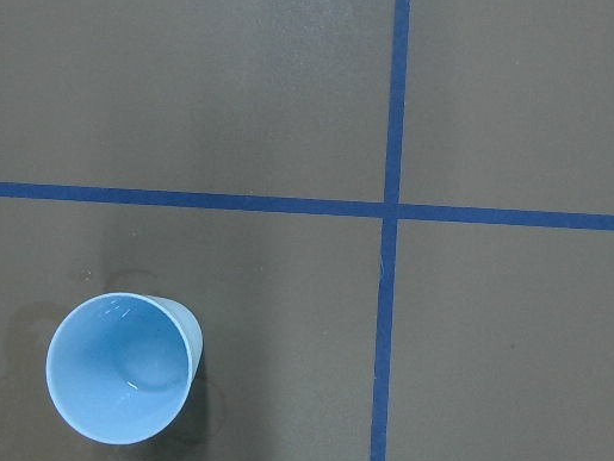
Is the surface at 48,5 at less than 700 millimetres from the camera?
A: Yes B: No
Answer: A
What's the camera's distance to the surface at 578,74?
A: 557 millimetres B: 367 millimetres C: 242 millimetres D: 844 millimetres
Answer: B
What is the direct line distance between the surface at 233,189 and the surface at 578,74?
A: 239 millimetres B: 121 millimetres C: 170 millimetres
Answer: A
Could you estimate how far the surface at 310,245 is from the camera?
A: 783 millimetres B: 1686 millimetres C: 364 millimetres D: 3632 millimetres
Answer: C
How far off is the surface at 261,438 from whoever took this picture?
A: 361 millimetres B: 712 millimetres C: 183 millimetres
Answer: A
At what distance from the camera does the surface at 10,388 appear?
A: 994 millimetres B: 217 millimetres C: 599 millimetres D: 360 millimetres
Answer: D
